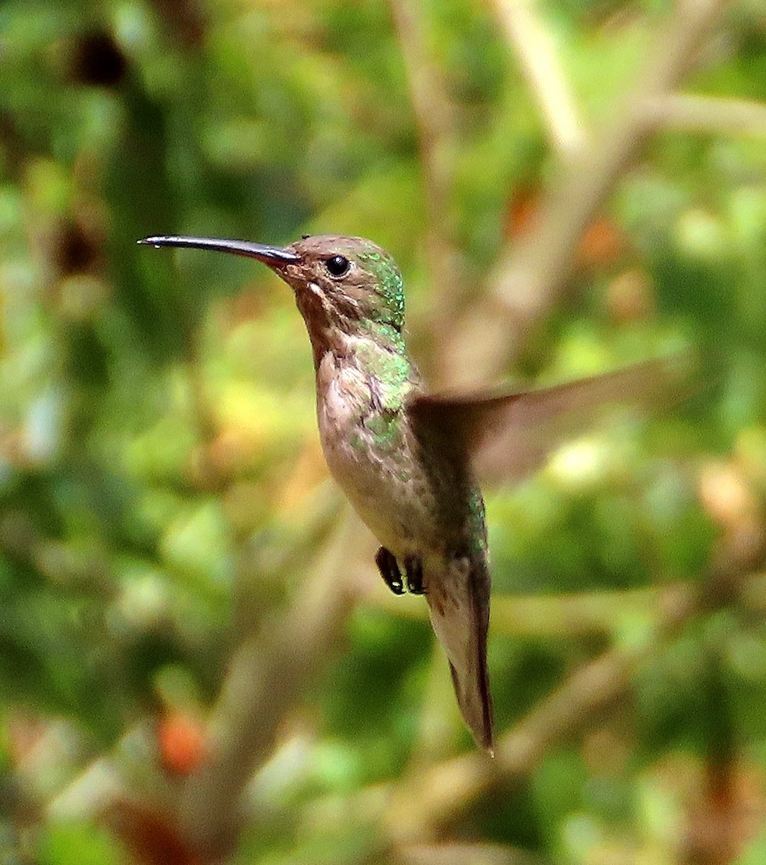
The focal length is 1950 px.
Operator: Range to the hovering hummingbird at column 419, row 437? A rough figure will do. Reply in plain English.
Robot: Its depth is about 323 millimeters.
